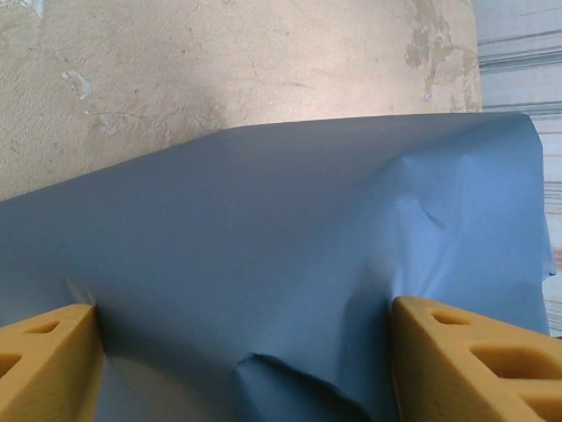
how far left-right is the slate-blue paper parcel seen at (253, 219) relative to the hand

Right by 0.003 metres.

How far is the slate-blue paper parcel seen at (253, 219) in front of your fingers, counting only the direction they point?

0.016 metres.

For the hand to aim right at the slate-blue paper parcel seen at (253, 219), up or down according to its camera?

Up.

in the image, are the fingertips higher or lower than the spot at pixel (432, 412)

Higher.

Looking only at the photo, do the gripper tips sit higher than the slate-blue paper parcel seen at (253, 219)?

No.

